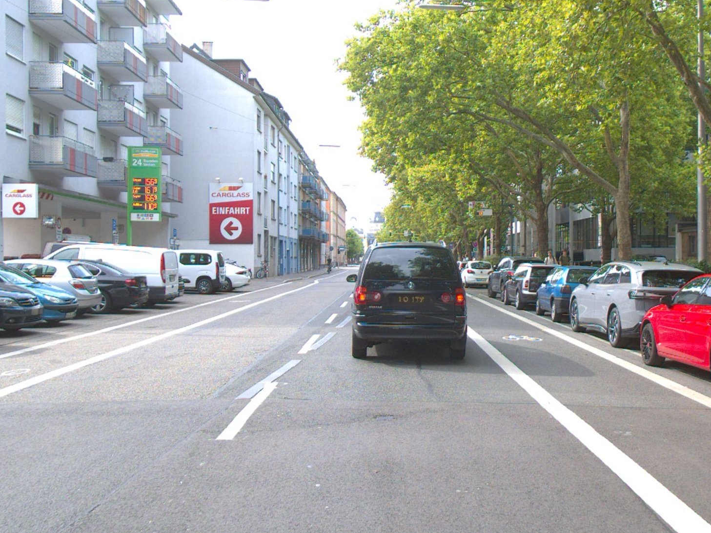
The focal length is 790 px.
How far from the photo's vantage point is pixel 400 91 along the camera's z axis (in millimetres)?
28731

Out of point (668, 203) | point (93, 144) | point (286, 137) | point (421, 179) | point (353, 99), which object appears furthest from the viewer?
point (286, 137)

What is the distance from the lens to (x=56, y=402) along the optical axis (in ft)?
28.2

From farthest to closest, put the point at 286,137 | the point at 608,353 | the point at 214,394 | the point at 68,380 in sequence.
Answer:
the point at 286,137
the point at 608,353
the point at 68,380
the point at 214,394

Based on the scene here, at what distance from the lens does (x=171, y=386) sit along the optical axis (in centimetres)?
942

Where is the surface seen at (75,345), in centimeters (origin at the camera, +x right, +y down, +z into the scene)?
(-501, 136, 1451)

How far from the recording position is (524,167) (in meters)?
48.3

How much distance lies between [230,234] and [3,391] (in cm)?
4610

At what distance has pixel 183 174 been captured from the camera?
55.4 m

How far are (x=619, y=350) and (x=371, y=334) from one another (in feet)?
16.3

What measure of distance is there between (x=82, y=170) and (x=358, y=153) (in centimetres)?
1994

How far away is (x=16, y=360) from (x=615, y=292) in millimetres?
10287

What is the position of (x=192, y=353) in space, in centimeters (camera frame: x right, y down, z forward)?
(-256, 131, 1263)

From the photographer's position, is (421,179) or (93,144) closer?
(93,144)

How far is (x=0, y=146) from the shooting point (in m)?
29.7

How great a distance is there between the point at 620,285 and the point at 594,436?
26.9 feet

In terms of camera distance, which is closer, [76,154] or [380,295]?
[380,295]

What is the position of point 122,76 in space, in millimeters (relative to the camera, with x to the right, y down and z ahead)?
(-12056, -9390, 41651)

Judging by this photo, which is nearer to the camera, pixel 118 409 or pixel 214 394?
pixel 118 409

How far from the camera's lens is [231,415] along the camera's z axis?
7.51m

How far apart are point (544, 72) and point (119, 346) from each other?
1008cm

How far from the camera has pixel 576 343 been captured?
14.5 meters

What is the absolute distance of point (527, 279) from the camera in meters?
24.4
